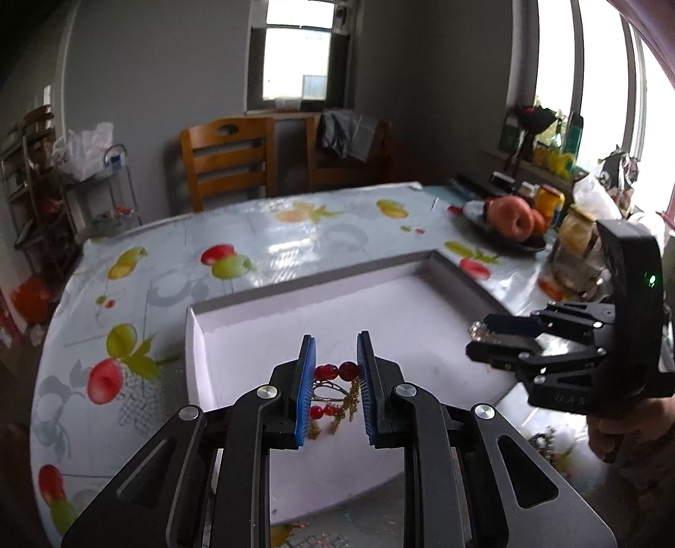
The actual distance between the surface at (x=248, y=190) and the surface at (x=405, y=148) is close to 0.85 m.
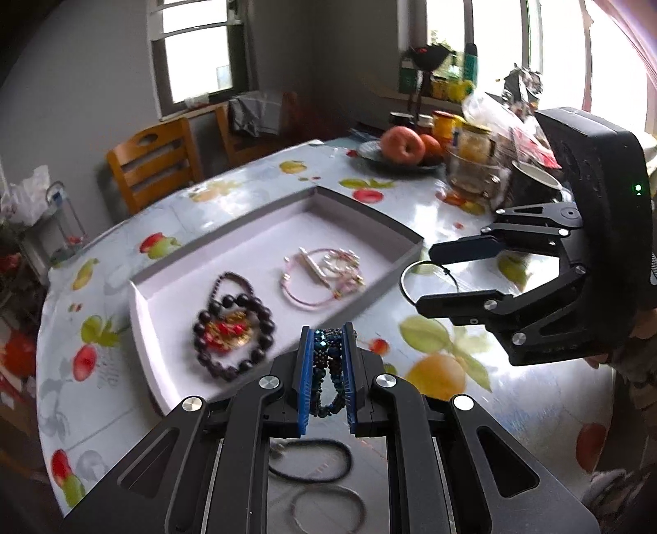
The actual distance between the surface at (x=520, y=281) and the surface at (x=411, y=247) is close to 0.16 m.
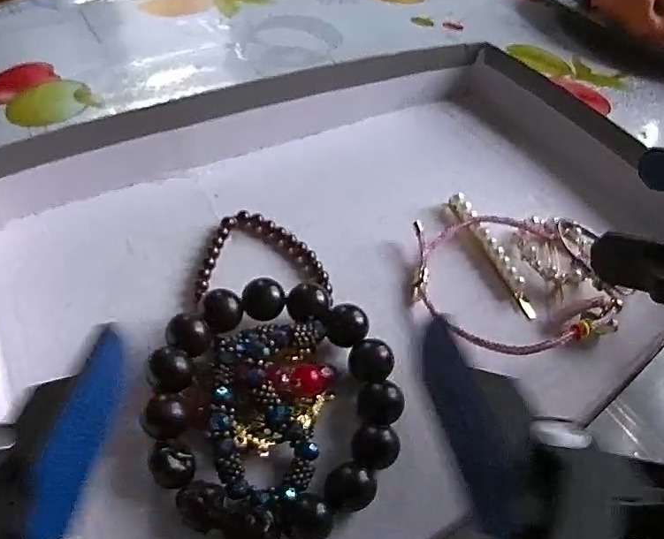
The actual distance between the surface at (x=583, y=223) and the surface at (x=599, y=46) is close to 0.28 m.
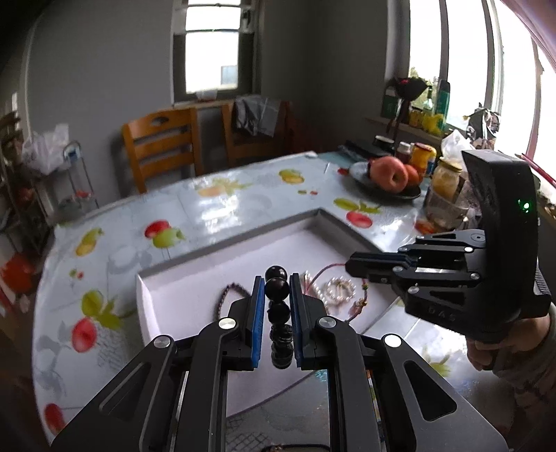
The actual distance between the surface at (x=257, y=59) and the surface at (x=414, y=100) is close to 0.95 m.
